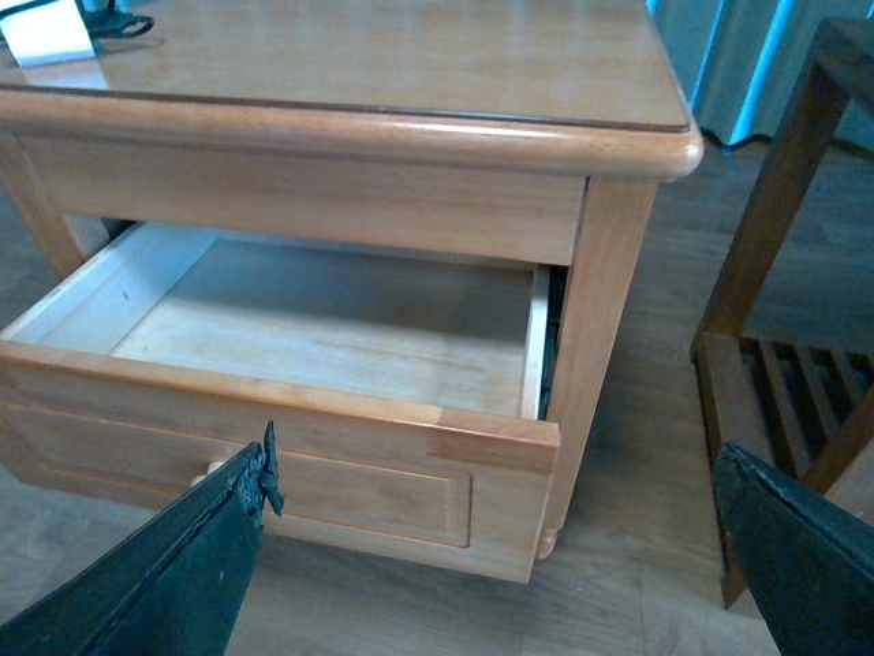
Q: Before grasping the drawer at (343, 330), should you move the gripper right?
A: Nope.
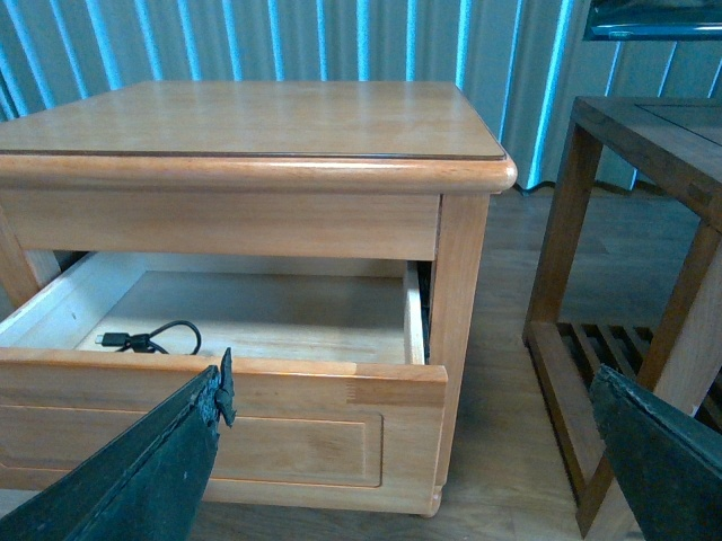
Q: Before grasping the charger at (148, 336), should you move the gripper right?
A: Nope.
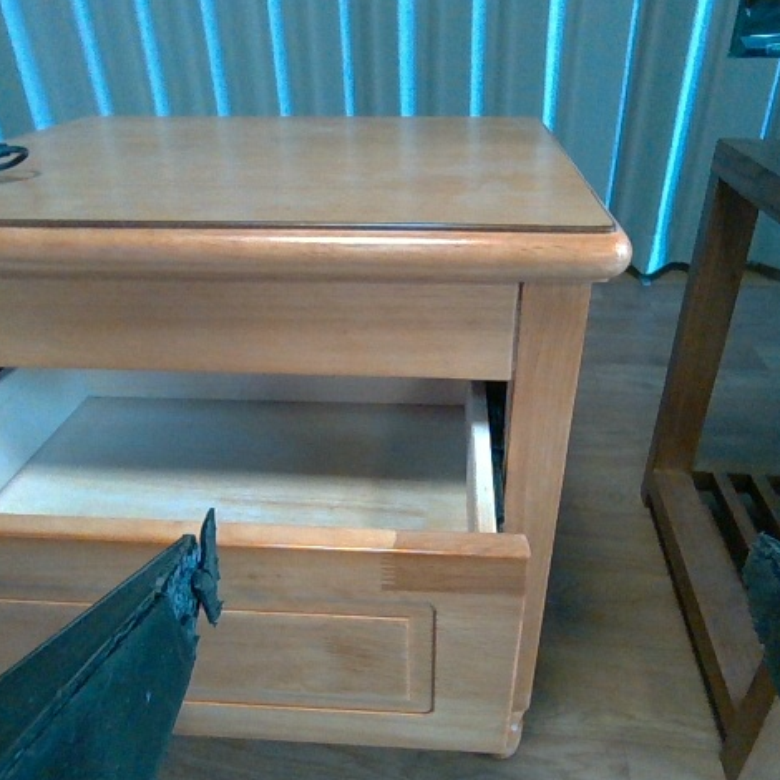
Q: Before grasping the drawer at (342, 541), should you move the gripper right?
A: Nope.
